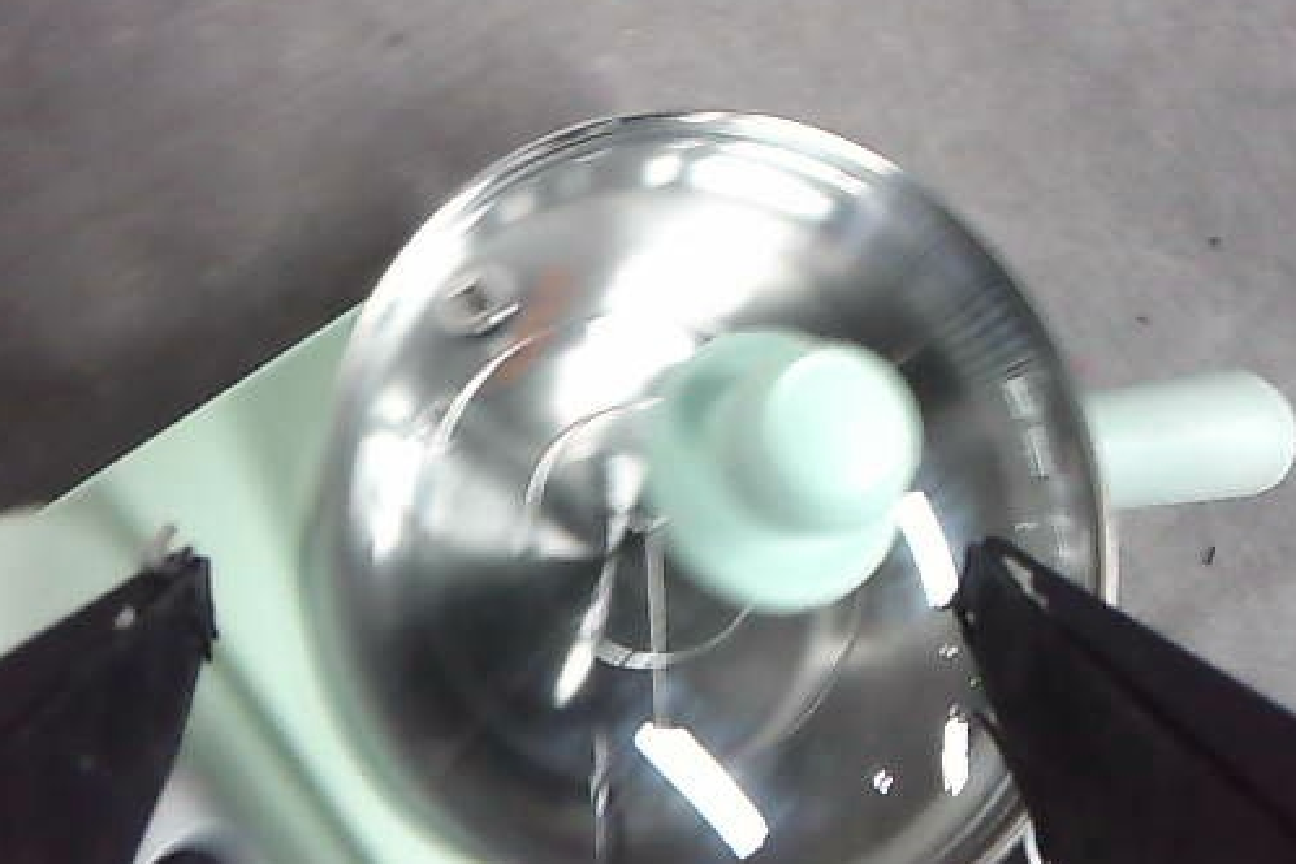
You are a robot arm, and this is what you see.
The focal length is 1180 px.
Measured from the camera, the knob seen at (784, 461) is 187mm away.
The knob seen at (784, 461) has a width of 45mm.
